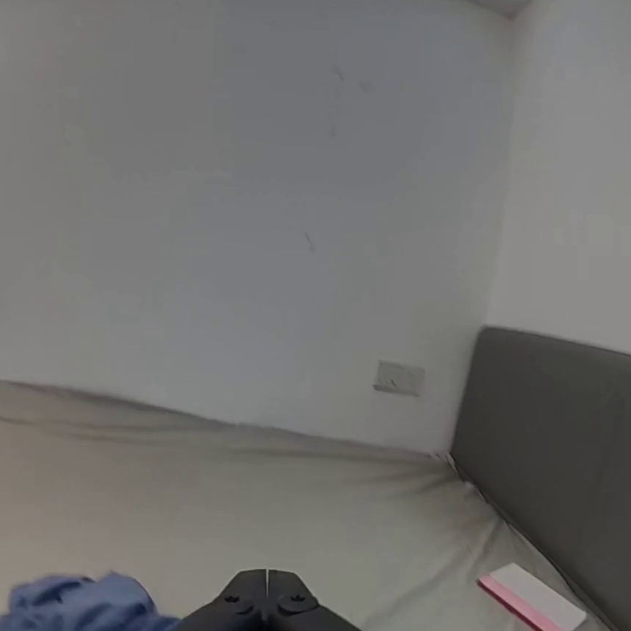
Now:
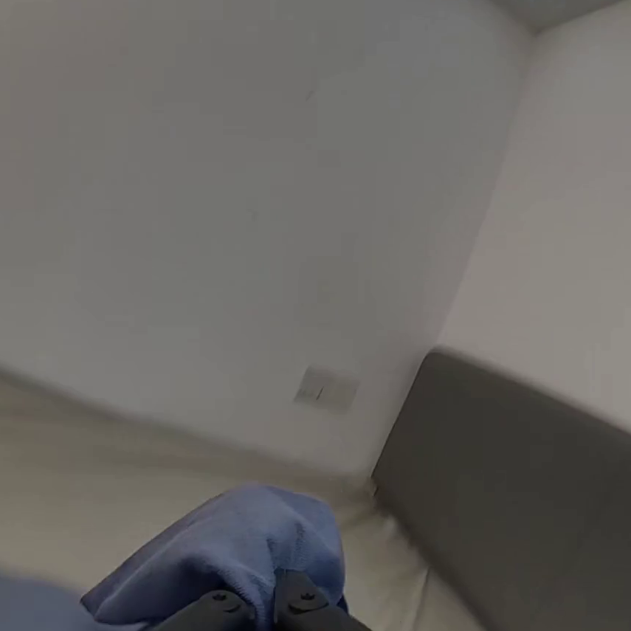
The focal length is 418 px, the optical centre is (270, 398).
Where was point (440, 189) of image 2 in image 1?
[461, 192]
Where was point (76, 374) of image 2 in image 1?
[190, 396]
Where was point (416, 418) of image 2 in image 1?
[477, 392]
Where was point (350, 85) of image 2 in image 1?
[365, 122]
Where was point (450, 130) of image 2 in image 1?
[458, 139]
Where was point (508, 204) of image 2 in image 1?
[521, 190]
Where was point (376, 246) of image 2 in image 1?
[416, 252]
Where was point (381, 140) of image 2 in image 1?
[400, 163]
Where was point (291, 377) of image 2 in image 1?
[365, 374]
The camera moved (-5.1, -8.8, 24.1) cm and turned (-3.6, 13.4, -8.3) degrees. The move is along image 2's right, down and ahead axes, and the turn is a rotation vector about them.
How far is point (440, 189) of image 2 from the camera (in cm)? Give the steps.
In image 1: (461, 192)
Lens distortion: too large to triangulate
Depth by eye ≈ 110.1 cm
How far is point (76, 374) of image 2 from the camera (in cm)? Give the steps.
In image 1: (190, 396)
Lens distortion: too large to triangulate
Depth by eye ≈ 107.0 cm
